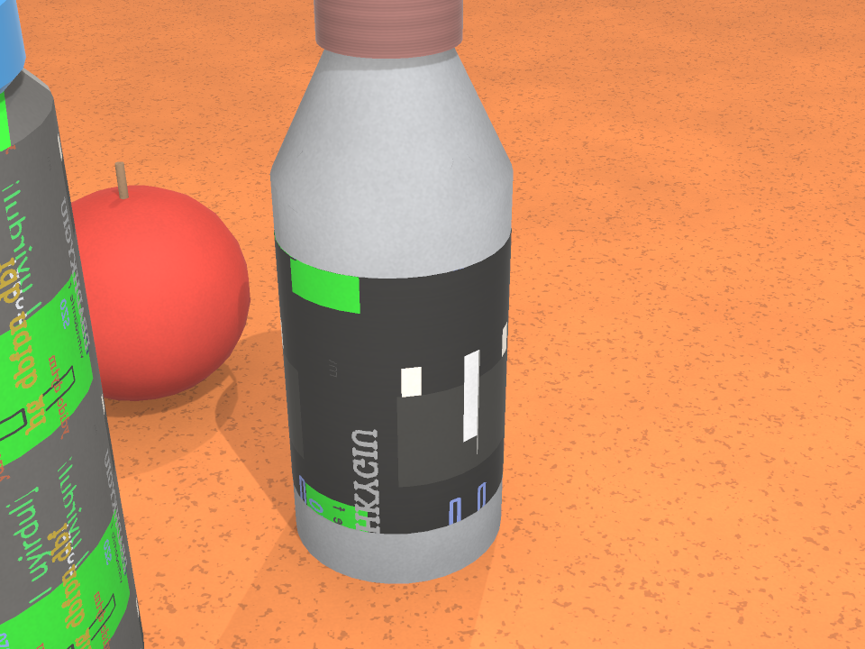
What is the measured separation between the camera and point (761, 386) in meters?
0.345

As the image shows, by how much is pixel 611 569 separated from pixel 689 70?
0.426 meters

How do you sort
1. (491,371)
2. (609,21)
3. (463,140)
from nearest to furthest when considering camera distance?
(463,140) → (491,371) → (609,21)

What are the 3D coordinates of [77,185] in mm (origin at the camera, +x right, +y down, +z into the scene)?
(-153, -60, 488)

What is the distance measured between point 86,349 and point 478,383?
8.8cm

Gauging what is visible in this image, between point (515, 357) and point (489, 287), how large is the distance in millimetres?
120

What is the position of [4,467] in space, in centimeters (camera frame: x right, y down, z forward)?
(-6.8, 2.3, 18.0)

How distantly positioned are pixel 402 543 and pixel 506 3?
582 millimetres

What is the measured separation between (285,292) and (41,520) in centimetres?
7.7

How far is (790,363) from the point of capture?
1.170 ft

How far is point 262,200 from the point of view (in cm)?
47.3

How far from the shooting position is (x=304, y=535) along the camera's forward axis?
10.97 inches

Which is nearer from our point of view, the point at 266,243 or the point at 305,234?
the point at 305,234

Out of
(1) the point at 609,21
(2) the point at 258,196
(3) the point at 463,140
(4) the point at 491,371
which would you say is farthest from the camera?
(1) the point at 609,21

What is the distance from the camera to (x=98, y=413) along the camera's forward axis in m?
0.206

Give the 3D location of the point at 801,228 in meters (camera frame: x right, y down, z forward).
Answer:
(0.145, -0.038, 0.447)

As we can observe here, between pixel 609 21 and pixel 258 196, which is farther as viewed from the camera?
pixel 609 21

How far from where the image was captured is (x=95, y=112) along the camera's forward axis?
1.881 feet

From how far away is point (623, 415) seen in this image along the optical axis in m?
0.331

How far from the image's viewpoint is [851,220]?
0.454 meters

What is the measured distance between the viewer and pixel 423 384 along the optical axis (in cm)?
24.2

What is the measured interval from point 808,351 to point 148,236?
0.207 metres

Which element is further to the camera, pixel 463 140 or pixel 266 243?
pixel 266 243
